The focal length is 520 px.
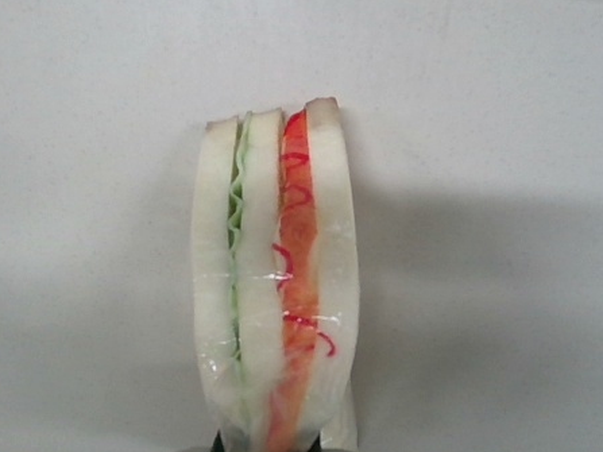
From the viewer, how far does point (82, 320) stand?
0.217 meters

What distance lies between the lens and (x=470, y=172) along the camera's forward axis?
196mm

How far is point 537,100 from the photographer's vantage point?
0.190 metres

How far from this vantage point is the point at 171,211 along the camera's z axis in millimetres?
205

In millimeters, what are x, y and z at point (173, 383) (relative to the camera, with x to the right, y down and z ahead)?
(-55, 68, 221)

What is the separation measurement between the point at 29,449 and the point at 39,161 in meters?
0.131

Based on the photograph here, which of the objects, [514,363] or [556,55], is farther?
[514,363]

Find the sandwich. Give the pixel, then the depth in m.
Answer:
(274, 319), 0.140 m

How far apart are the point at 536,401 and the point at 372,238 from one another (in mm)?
101

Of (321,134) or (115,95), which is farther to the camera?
(115,95)

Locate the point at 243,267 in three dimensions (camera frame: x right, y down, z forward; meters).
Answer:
(-0.016, 0.012, 0.148)

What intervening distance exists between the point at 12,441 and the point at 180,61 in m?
0.182

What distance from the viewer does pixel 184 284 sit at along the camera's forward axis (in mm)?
211

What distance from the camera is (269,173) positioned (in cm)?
16.8

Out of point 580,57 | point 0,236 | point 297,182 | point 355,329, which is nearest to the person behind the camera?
point 355,329

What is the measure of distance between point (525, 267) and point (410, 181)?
58 millimetres

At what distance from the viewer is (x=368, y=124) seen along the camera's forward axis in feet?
0.638

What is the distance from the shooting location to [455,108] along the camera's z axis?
7.54 inches
